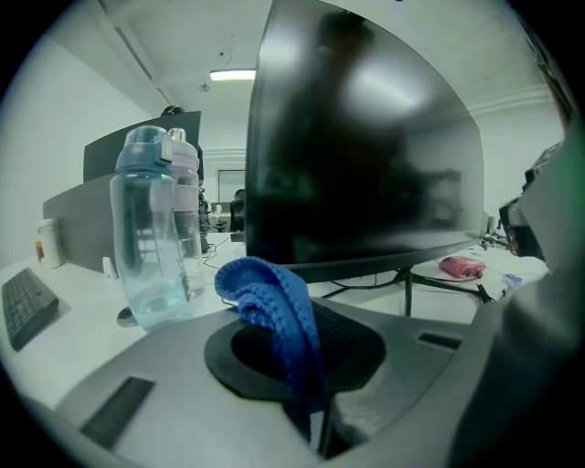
Taking the spot at 187,193 as the reference, the spot at 218,115 is farther away by 2133 millimeters.
The Euclidean distance from the spot at 203,302 to the spot at 169,184 measures 189 millimeters.
The spot at 182,188 lies at roughly 178 millimeters from the camera.
The spot at 234,213 appears at a camera distance of 1818 millimeters.
The distance of the spot at 187,193 from the spot at 234,213 is about 1749 millimeters.
The spot at 169,184 is at a depth of 128 millimeters.
